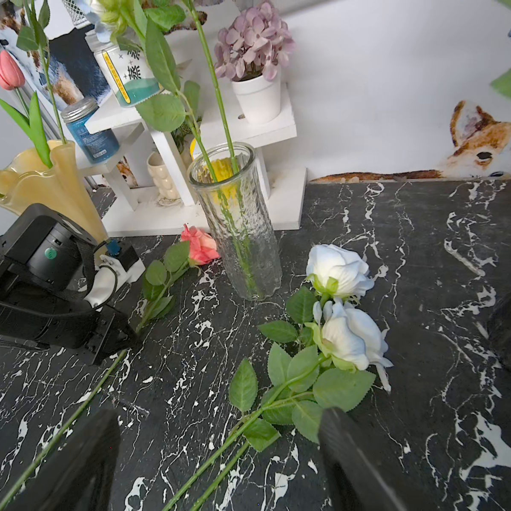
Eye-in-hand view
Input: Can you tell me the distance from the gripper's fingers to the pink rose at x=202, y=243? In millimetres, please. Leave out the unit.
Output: 411
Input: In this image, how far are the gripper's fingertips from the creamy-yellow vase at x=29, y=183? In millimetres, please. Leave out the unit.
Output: 426
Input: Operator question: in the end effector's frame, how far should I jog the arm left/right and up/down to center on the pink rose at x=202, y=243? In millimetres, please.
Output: 35 left, 113 down
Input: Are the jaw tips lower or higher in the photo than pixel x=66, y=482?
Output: higher
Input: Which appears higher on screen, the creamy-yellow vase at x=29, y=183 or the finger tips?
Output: the creamy-yellow vase at x=29, y=183
